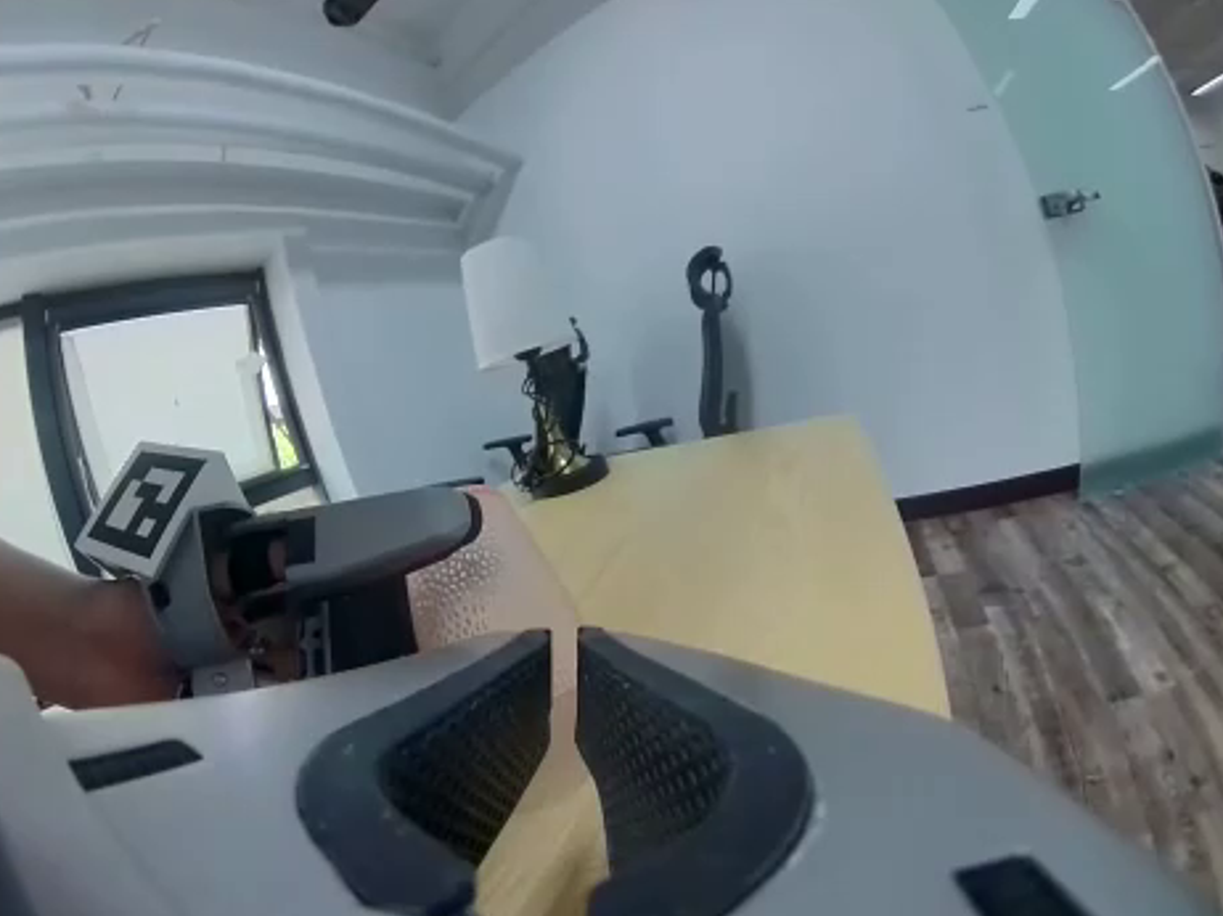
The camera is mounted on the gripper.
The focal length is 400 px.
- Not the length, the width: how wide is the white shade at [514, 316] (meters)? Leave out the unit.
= 0.117
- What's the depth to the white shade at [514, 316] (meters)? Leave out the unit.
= 0.527
